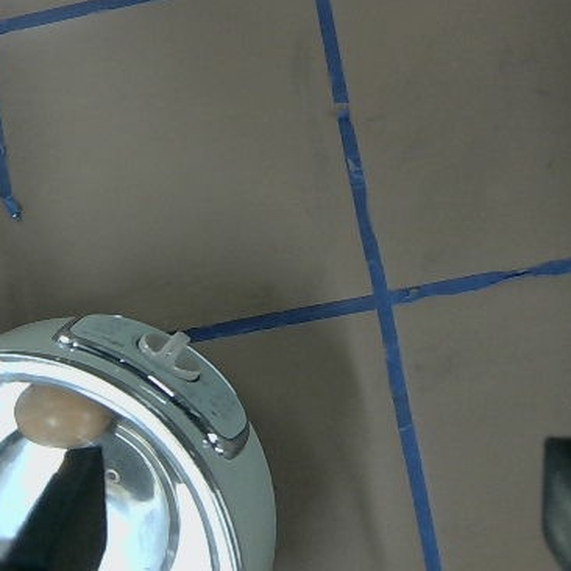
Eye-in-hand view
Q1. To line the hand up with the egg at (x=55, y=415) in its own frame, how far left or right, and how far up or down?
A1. Left 0.136 m, down 0.094 m.

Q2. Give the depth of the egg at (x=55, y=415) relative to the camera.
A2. ~0.421 m.

